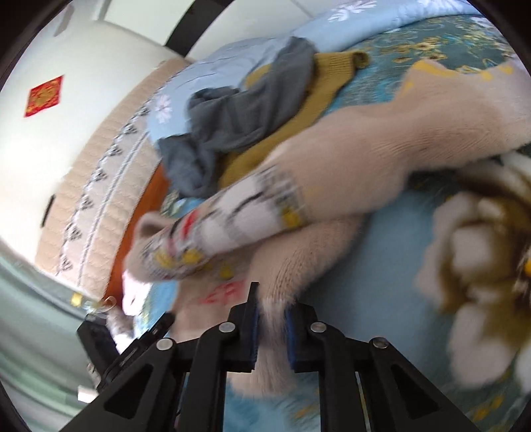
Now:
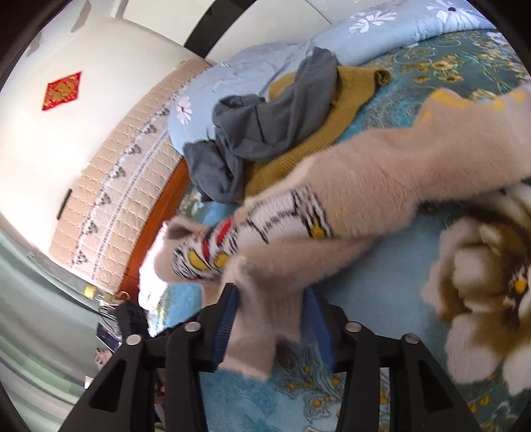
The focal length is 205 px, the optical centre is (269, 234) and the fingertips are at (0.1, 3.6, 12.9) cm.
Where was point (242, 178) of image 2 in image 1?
[216, 171]
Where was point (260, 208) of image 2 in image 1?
[224, 196]
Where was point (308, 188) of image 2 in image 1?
[277, 168]
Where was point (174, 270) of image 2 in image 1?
[148, 270]
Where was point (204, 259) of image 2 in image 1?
[172, 255]
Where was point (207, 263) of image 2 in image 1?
[176, 259]
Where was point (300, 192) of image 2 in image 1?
[264, 173]
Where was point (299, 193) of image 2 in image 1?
[263, 174]
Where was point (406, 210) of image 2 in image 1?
[394, 182]
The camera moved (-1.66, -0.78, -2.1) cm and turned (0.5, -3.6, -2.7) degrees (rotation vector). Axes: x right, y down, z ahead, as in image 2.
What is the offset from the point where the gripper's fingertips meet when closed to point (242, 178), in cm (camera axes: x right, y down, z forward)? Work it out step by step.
In image 1: (216, 171)
Lens distortion: small
Corrected for the turn = (216, 171) rotated by (-0.5, 3.6, 2.7) degrees = (233, 172)
Disparity in x = 233 - 242 = -9 px, too small to triangulate
Depth ≈ 35.5 cm
Right of the camera ≈ -4.7 cm
Down from the camera ≈ -10.1 cm
From the fingertips = (right, down, depth) - fingertips = (-4.7, -10.1, 35.5) - (0.1, 3.6, 12.9) = (-4.8, -13.7, 22.6) cm
Between the fingers? no
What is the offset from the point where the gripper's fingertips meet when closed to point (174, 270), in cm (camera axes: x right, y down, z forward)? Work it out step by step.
In image 1: (148, 270)
Lens distortion: too large to triangulate
Depth ≈ 23.1 cm
Right of the camera ≈ -11.7 cm
Down from the camera ≈ 4.5 cm
From the fingertips = (right, down, depth) - fingertips = (-11.7, 4.5, 23.1) - (0.1, 3.6, 12.9) = (-11.8, 0.9, 10.2) cm
Between the fingers? no
